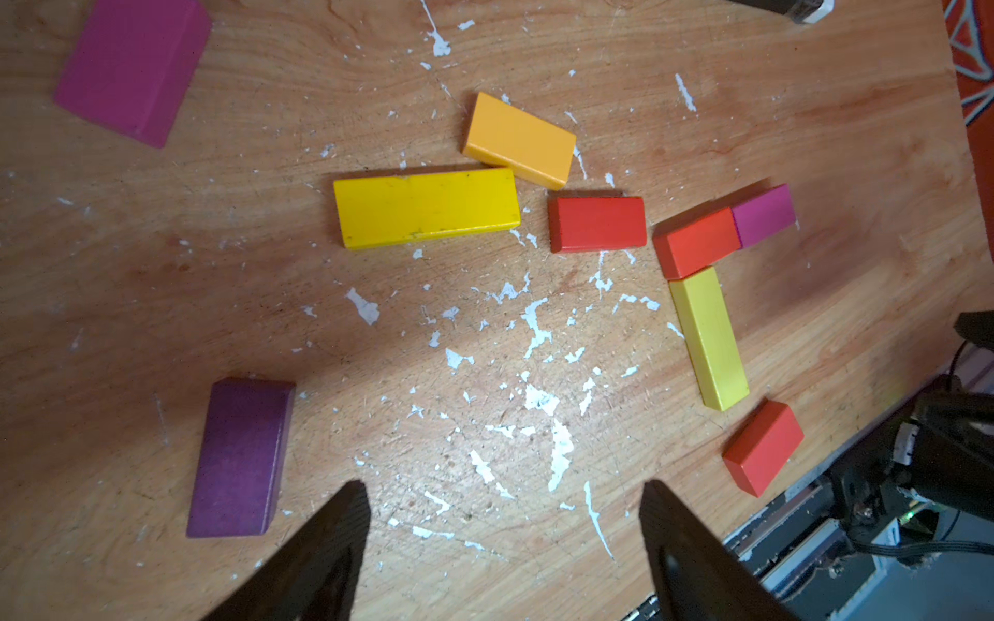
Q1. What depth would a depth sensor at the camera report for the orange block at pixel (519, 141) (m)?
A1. 0.189 metres, roughly.

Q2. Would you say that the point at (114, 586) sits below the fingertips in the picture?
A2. Yep.

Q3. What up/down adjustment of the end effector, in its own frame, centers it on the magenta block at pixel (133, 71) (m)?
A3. The TCP, moving up or down in the end effector's frame to center on the magenta block at pixel (133, 71), needs to go 0.102 metres up.

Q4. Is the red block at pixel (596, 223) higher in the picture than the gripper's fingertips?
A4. Yep.

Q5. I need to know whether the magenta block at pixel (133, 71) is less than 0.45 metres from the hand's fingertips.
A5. yep

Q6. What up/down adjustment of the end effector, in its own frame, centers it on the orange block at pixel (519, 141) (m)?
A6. Should be 0.075 metres up.

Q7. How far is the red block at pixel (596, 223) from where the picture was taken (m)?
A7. The red block at pixel (596, 223) sits about 0.204 metres away.

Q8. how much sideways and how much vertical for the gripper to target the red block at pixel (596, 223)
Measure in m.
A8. The move is 0.055 metres right and 0.034 metres up.

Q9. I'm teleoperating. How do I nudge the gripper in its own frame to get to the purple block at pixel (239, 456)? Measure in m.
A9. Measured from the fingertips in the end effector's frame, the purple block at pixel (239, 456) lies 0.111 metres left, 0.033 metres down and 0.041 metres forward.

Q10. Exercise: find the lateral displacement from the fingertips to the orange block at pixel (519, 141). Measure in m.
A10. That's 0.009 metres right.

